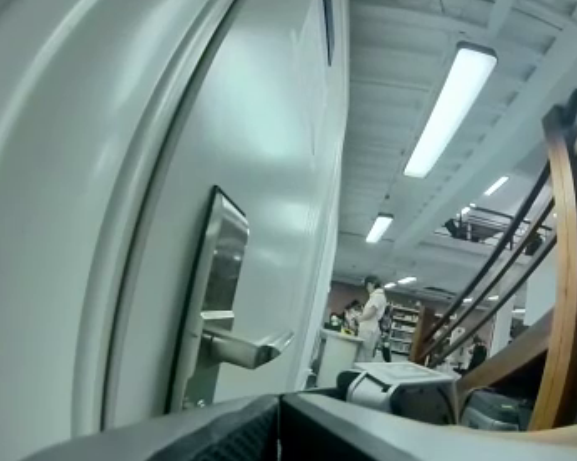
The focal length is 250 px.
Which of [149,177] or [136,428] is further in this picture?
[149,177]

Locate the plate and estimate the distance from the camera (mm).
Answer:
(221,268), 210 mm

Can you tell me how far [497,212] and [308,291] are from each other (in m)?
4.159

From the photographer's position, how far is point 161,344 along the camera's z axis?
15.2 centimetres

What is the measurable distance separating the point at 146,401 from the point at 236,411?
4.28 inches

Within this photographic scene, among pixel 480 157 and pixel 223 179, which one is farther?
pixel 480 157

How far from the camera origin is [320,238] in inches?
41.01

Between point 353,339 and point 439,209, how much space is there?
70.96 inches

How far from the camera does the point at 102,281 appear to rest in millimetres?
106

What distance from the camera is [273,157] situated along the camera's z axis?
1.134 feet

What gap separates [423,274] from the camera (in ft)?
13.747

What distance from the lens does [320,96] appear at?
619 mm

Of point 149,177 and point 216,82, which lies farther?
point 216,82

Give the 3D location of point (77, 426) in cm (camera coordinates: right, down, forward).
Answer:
(-10.8, 9.5, 7.9)

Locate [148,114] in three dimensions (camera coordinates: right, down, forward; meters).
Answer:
(-0.074, -0.065, 0.122)

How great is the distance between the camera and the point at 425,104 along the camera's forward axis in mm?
1665

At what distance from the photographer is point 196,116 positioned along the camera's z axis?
0.549 feet

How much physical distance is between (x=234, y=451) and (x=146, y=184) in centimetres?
13.8
